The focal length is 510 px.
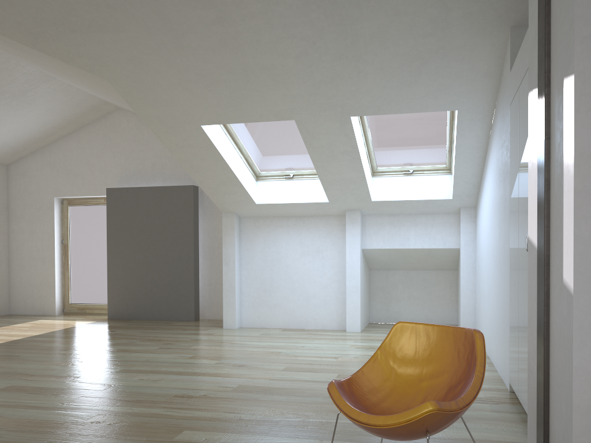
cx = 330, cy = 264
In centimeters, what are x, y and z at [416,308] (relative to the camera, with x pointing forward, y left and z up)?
(801, -135, -69)

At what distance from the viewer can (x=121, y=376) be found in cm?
458

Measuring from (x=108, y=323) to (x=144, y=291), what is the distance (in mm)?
766

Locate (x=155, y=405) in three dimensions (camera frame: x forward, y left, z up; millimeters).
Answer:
(3712, 1271, -1024)

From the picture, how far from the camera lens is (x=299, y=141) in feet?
20.9

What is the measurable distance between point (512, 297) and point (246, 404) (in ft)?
6.98

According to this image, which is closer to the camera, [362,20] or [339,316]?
[362,20]

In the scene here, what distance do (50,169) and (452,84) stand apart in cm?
776

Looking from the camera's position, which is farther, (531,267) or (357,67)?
(357,67)

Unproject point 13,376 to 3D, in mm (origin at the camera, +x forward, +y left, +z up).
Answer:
(4618, 2862, -1014)

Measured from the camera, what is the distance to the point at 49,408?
11.9ft

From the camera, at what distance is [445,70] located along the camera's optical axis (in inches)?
176

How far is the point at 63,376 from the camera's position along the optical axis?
4610mm

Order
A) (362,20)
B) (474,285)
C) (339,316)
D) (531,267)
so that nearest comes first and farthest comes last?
1. (531,267)
2. (362,20)
3. (474,285)
4. (339,316)

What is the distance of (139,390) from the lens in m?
4.11

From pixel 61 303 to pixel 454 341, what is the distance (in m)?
8.88

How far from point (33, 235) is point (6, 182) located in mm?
1115

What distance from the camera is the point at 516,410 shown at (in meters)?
3.54

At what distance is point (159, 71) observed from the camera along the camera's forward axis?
15.6ft

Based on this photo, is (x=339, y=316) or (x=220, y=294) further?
(x=220, y=294)

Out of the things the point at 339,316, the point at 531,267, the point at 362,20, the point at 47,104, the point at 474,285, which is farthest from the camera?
the point at 47,104

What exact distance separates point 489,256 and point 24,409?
437cm

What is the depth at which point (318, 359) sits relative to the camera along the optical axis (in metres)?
5.30
